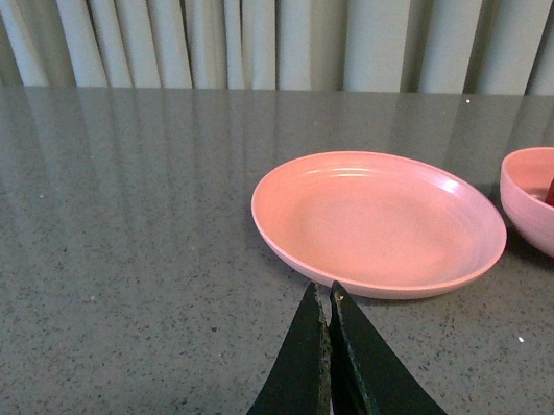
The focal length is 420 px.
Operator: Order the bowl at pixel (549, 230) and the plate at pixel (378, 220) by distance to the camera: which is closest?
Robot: bowl
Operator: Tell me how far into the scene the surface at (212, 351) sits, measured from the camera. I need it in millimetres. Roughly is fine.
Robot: 251
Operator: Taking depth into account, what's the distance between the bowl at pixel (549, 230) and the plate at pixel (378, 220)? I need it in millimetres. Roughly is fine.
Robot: 126
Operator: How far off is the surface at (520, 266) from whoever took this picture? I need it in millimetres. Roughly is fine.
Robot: 323
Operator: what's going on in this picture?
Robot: a dark gripper points toward a pink oval dish on a speckled grey surface, with another pink dish partly in view on the right and pale vertical folds or slats behind.
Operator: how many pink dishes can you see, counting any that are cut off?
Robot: two pink dishes
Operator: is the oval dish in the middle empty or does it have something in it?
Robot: it's empty.
